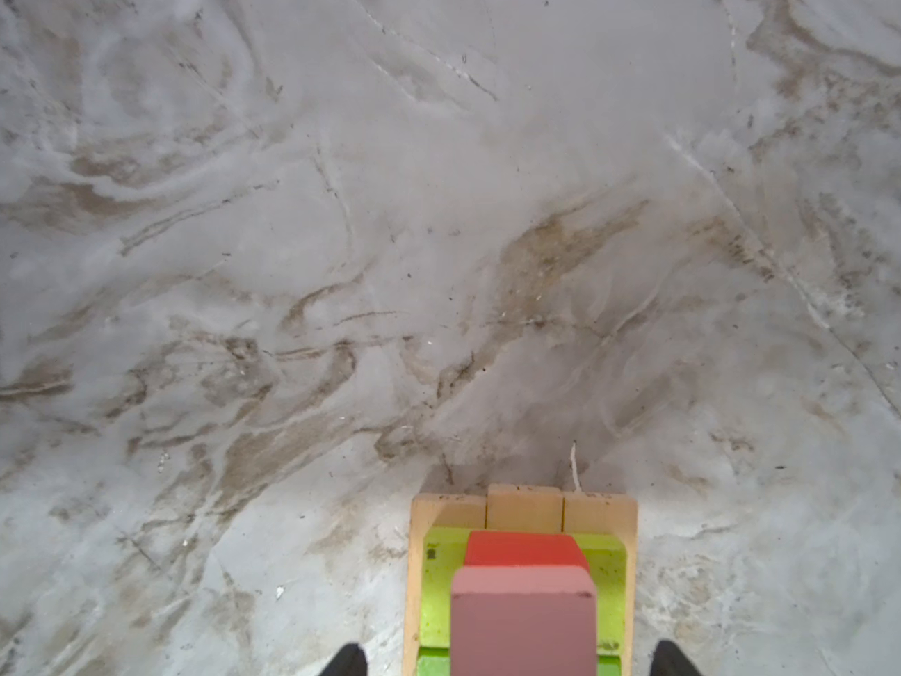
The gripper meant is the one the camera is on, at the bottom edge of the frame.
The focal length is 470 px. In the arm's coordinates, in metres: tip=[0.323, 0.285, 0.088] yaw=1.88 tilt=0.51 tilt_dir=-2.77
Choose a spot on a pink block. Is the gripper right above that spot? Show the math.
Pink block: pixel (521, 611)
Spot straight below the gripper: (504, 670)
Gap right in the picture ~ 0.003 m
Gap up in the picture ~ 0.013 m
Picture right, in the arm's axes = (cos(yaw), sin(yaw)) = (cos(1.88), sin(1.88)) = (-0.304, 0.953)
Picture up, in the arm's axes = (-sin(yaw), cos(yaw)) = (-0.953, -0.304)
Move = gap right * picture right + gap up * picture up = 0.003 * (-0.304, 0.953) + 0.013 * (-0.953, -0.304) = (-0.013, -0.001) m
Goal = tip + move = (0.323, 0.285) + (-0.013, -0.001) = (0.310, 0.284) m
Length of the move = sqrt((-0.013)**2 + (-0.001)**2) = 0.013 m
Lined up (within 0.02 m)? 0.013 < 0.02, so yes
